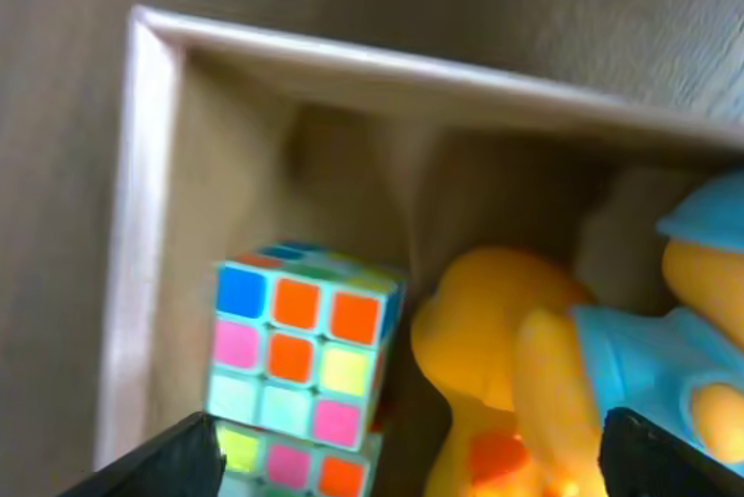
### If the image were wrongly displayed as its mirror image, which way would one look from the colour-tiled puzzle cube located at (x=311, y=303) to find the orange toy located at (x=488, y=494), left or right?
left

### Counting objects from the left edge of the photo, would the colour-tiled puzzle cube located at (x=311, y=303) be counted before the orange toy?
yes

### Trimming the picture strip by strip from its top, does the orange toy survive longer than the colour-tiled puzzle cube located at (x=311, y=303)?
yes

